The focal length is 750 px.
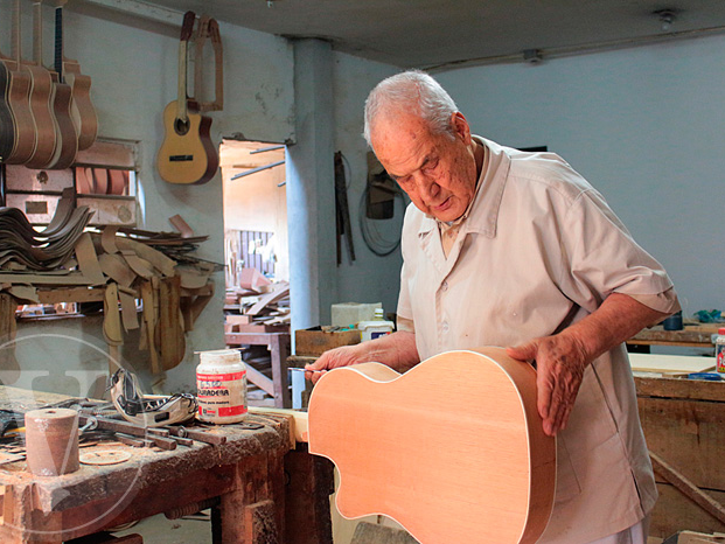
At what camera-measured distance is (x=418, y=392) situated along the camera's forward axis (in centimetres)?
160

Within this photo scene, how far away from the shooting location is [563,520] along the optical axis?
1585 mm

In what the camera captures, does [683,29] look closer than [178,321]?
No

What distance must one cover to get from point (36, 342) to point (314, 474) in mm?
3371

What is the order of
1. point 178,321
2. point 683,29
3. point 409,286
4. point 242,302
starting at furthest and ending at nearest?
point 242,302
point 683,29
point 178,321
point 409,286

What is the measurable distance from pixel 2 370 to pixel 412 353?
3.29 metres

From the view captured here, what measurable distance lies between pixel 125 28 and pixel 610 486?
4813 millimetres

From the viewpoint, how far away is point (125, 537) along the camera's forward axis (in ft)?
5.12

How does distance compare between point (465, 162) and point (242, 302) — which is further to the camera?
point (242, 302)

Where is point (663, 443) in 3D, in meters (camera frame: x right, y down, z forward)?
(1.29, 0.73, 3.25)

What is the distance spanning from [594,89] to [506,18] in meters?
1.40

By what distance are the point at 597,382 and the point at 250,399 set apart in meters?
5.91

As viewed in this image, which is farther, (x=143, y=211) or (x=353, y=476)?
(x=143, y=211)

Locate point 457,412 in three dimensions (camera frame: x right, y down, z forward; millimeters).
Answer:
(190, 283, 1520)

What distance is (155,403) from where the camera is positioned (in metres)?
1.85

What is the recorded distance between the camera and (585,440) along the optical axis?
160 cm

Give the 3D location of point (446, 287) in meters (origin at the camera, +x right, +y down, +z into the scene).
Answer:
(0.20, 0.04, 1.76)

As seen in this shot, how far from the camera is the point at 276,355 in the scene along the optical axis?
6.75 metres

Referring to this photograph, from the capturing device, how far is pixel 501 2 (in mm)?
5834

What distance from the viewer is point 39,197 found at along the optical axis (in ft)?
16.2

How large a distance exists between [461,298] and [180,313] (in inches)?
153

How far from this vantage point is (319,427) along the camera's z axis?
1812 mm

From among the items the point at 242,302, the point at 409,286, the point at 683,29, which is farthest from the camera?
the point at 242,302
